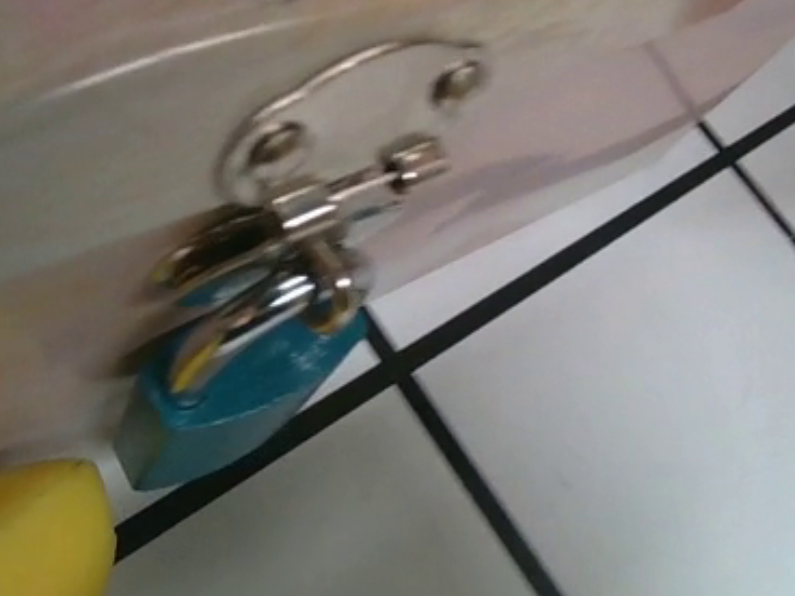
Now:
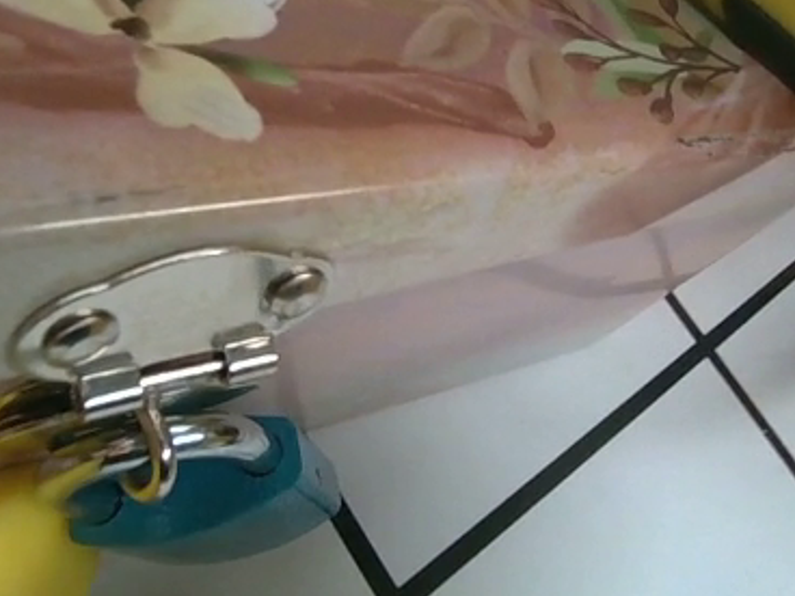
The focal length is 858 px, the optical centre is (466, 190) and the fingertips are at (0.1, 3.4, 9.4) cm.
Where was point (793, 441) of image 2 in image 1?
out of view
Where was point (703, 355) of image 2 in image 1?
[724, 165]
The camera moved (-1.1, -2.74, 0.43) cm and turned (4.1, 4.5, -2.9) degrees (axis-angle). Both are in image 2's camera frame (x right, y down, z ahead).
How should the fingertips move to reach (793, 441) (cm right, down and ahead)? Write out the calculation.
Match in image 1: out of view, so can't triangulate
Depth ≈ 19.9 cm
Right of the camera = (x - centre x) × depth / focal length = (793 - 466) × 19.9 / 858 = 7.6 cm
Down from the camera = (y - centre y) × depth / focal length = (441 - 190) × 19.9 / 858 = 5.8 cm
From the fingertips = (right, down, depth) - fingertips = (7.6, 5.8, 19.9) - (0.1, 3.4, 9.4) = (7.5, 2.4, 10.5) cm
Between the fingers? no
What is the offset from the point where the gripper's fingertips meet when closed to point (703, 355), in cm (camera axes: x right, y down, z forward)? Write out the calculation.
Match in image 1: (724, 165)
Lens distortion: small
Corrected for the turn = (724, 165) rotated by (-4.1, -4.5, 2.9) degrees = (652, 237)
Disparity in y = 237 - 355 = -118 px
Pixels from centre = 237 - 190 = 47 px
Depth = (focal length × move down - pixels from centre × move ahead) / disparity = (858 × (-2.74) - 47 × 0.43) / (-118) = (-2350.92 - 20.21) / (-118) = -2371.13 / (-118) = 20.1 cm
Right of the camera = (x - centre x) × depth / focal length = (703 - 466) × 20.1 / 858 = 5.6 cm
Down from the camera = (y - centre y) × depth / focal length = (355 - 190) × 20.1 / 858 = 3.9 cm
From the fingertips = (right, down, depth) - fingertips = (5.6, 3.9, 20.1) - (0.1, 3.4, 9.4) = (5.5, 0.5, 10.7) cm
Between the fingers? no
